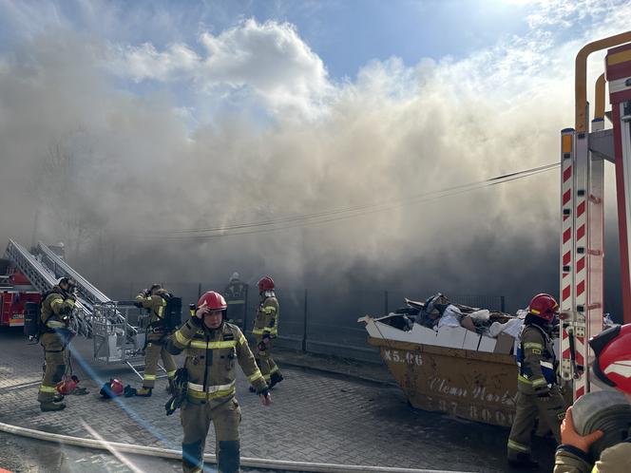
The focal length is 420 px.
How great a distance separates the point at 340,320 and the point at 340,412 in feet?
22.0

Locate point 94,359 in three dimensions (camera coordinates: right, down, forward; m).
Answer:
(-4.25, 2.37, 8.09)

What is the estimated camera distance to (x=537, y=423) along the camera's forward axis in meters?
5.09

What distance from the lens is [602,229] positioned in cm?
283

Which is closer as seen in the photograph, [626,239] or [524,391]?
[626,239]

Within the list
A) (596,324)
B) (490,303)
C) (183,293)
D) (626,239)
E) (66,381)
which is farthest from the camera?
(183,293)

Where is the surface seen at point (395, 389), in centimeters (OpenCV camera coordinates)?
(144, 276, 757)

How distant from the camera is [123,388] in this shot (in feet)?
21.6

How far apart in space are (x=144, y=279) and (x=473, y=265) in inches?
638

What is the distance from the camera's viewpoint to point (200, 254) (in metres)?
19.8

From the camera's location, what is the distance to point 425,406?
6.11m

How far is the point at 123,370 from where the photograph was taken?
27.5 feet

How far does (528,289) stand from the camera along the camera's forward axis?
38.2ft

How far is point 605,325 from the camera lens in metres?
4.54

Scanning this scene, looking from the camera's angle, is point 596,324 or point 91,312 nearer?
point 596,324

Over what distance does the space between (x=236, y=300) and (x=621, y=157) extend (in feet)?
39.3

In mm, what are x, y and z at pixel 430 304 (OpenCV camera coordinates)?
(1779, 1055, 6531)

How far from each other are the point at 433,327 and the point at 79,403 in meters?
5.34

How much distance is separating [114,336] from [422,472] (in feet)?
20.3

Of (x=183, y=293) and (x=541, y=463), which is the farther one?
(x=183, y=293)

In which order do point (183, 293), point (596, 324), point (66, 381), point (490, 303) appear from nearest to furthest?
point (596, 324), point (66, 381), point (490, 303), point (183, 293)

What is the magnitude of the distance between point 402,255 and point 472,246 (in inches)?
87.2

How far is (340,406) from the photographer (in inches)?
257
